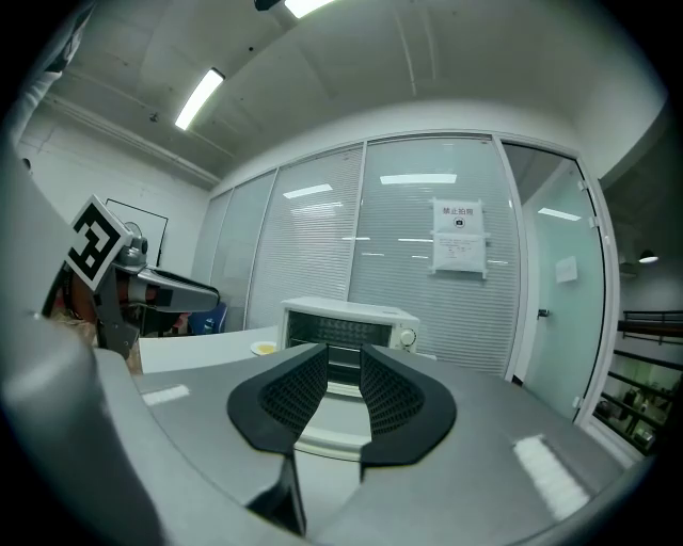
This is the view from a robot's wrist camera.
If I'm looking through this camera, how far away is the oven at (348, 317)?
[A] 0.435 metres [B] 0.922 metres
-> [A]
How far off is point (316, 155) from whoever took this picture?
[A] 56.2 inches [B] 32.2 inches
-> [A]
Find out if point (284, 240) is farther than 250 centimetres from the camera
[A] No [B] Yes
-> [A]
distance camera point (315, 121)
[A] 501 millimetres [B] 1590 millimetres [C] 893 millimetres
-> [B]
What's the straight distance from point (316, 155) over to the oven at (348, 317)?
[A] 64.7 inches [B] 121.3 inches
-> [A]
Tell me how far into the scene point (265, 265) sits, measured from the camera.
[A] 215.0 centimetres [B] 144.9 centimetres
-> [B]
